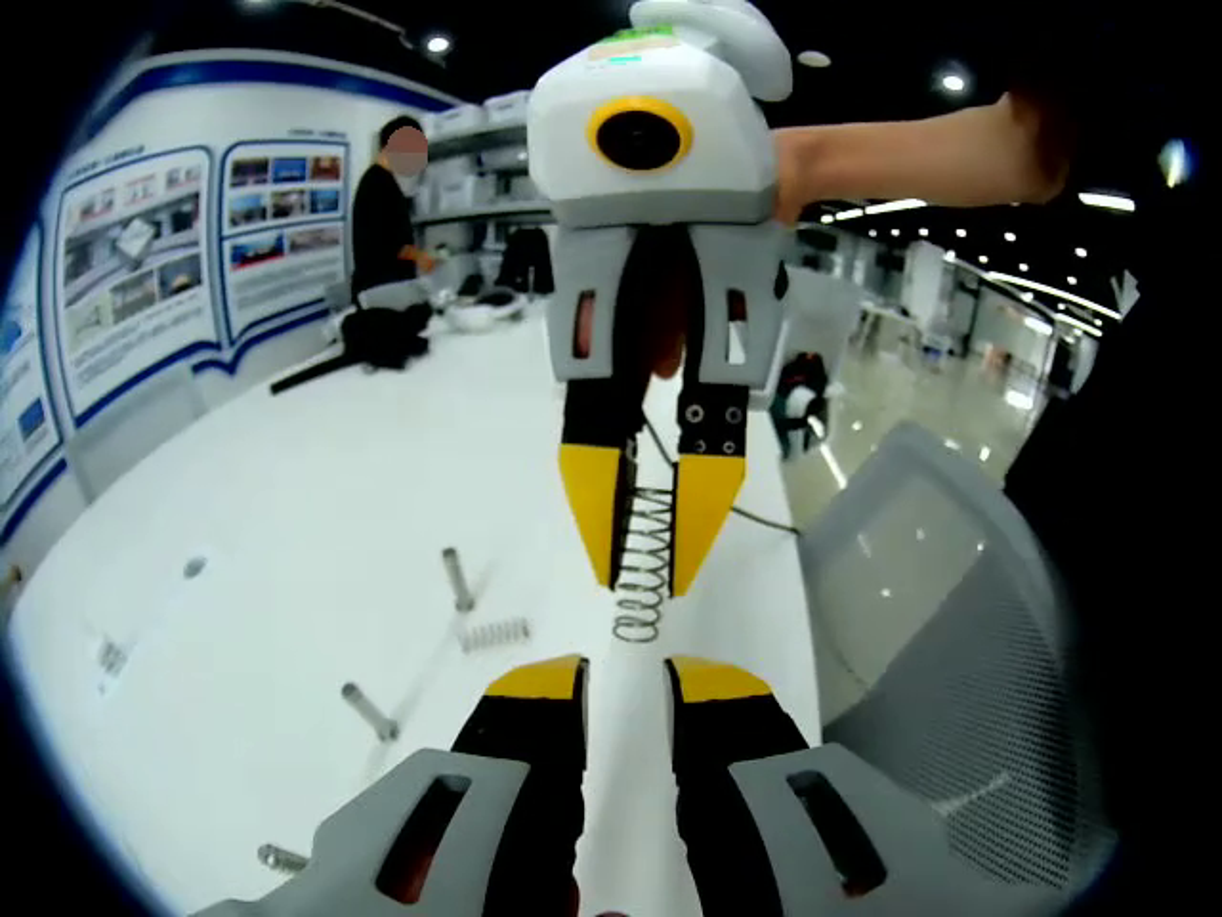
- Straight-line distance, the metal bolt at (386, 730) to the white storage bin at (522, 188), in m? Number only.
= 4.48
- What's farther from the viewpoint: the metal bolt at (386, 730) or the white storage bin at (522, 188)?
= white storage bin
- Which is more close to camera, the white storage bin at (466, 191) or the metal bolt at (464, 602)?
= metal bolt
